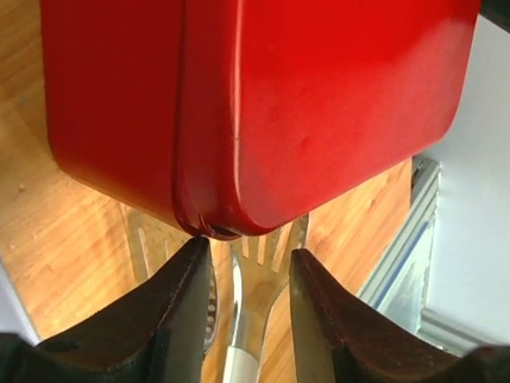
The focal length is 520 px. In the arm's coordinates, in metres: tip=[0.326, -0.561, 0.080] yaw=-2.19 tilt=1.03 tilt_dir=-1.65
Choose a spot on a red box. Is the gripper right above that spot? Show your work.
Red box: at (260, 20)
Going straight down, the gripper lands at: (106, 195)
Gap right in the picture ~ -0.008 m (as if seen from straight overhead; perspective puts the point's pixel right of the landing spot)
Gap up in the picture ~ 0.065 m
Picture right, in the arm's axes = (cos(yaw), sin(yaw)) = (cos(-2.19), sin(-2.19)) = (-0.580, -0.814)
Picture up, in the arm's axes = (-sin(yaw), cos(yaw)) = (0.814, -0.580)
Move = gap right * picture right + gap up * picture up = -0.008 * (-0.580, -0.814) + 0.065 * (0.814, -0.580) = (0.058, -0.031) m
New position = tip + move = (0.326, -0.561) + (0.058, -0.031) = (0.384, -0.592) m
Length of the move = sqrt(0.058**2 + (-0.031)**2) = 0.066 m
Lined up (within 0.02 m)? 0.066 >= 0.02, so no
